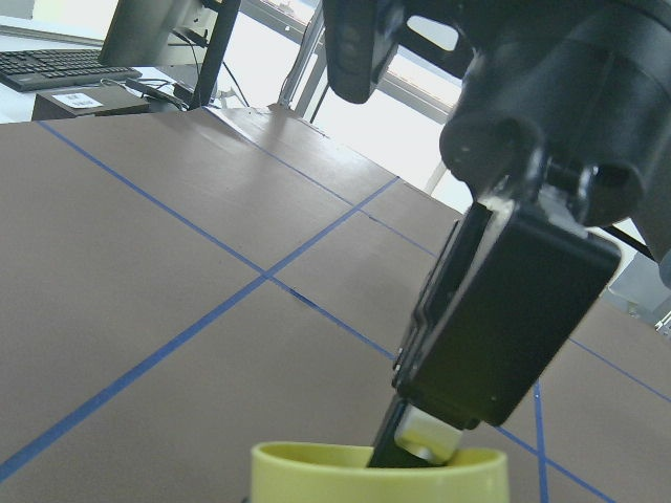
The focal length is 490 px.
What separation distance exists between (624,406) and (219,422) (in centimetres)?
70.7

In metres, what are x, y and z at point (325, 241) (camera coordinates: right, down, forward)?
(-0.016, -0.020, 0.794)

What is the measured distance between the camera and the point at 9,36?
1.08m

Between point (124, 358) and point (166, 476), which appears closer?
point (166, 476)

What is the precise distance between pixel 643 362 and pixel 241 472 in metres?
0.96

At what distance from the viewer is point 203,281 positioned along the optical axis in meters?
0.56

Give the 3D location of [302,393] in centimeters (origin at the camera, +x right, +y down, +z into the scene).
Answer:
(-3.3, 14.0, 48.5)

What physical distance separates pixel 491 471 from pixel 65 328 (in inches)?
15.24

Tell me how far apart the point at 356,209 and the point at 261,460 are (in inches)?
34.17

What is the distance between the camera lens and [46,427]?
1.117ft

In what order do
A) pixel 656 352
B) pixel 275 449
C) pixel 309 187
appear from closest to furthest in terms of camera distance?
pixel 275 449, pixel 309 187, pixel 656 352

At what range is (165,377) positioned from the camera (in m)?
0.42

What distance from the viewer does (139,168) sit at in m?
0.71

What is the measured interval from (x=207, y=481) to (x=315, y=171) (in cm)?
77.2

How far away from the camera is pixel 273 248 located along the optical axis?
0.69 m

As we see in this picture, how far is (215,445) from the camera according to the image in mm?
391

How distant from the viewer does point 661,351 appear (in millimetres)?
1140

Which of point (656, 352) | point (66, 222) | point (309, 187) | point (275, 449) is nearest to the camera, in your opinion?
point (275, 449)

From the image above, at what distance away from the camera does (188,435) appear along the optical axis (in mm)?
388

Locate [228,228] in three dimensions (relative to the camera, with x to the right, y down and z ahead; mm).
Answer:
(-151, -35, 682)

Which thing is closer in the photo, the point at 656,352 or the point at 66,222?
the point at 66,222

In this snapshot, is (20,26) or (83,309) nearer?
(83,309)

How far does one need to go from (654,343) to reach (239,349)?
3.620 ft
